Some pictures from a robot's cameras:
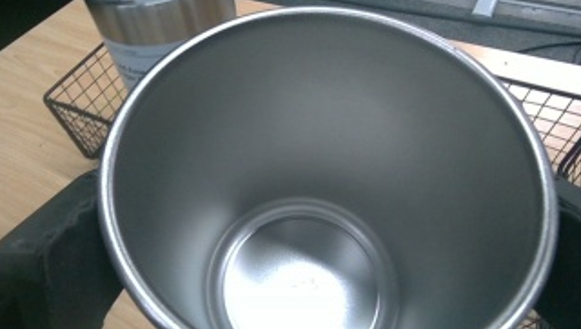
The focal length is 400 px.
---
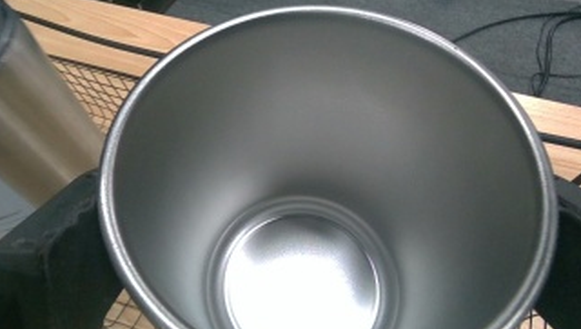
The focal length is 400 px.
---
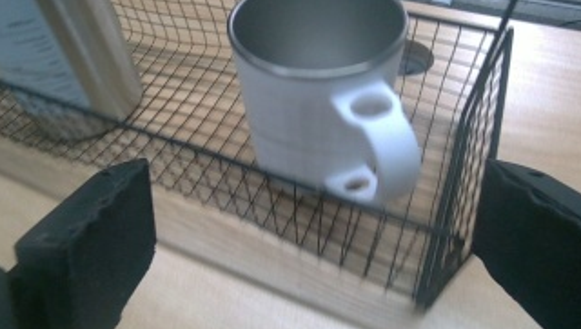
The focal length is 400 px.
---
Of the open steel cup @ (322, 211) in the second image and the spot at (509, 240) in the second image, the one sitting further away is the open steel cup @ (322, 211) in the second image.
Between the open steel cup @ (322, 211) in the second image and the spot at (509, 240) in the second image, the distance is 57mm.
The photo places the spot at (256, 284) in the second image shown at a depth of 111mm.
